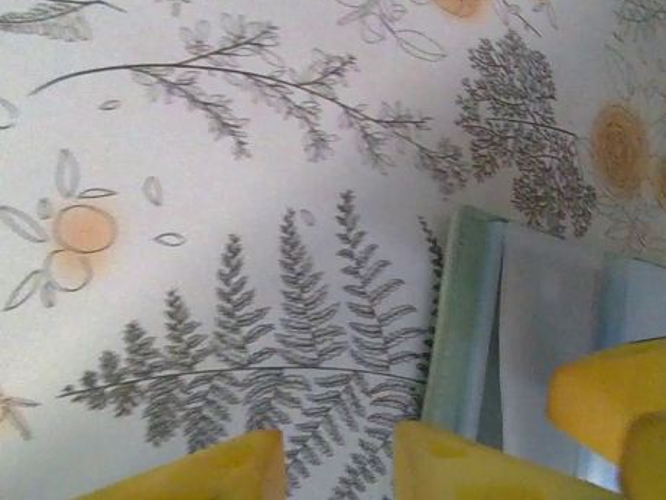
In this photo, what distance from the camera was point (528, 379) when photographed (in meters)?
0.189

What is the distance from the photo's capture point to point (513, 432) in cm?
18.6

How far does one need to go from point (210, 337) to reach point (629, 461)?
9.6cm

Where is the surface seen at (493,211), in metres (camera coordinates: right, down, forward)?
(0.056, -0.013, 0.197)

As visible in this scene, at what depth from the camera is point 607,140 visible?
23.3 centimetres

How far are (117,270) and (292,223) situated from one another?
0.048 metres

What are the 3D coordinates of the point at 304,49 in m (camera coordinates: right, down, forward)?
(-0.008, -0.057, 0.159)

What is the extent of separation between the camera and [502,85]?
7.90 inches

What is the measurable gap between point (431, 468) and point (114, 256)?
90 millimetres

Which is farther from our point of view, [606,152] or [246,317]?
[606,152]

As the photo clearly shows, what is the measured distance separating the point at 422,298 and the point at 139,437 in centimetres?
9.2

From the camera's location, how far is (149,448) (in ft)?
0.443

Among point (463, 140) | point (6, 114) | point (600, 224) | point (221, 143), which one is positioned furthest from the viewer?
point (600, 224)

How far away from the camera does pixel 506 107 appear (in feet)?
0.661

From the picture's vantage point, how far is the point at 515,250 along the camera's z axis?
7.43 inches

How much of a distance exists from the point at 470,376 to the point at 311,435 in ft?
0.181

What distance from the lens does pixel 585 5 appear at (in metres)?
0.227

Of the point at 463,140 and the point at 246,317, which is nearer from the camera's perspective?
the point at 246,317

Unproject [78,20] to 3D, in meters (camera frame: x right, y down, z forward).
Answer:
(-0.059, -0.053, 0.128)

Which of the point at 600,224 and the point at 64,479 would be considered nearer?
the point at 64,479

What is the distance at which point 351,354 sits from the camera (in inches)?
6.51

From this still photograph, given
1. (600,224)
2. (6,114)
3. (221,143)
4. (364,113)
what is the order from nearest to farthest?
(6,114) → (221,143) → (364,113) → (600,224)

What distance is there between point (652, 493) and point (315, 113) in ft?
0.391
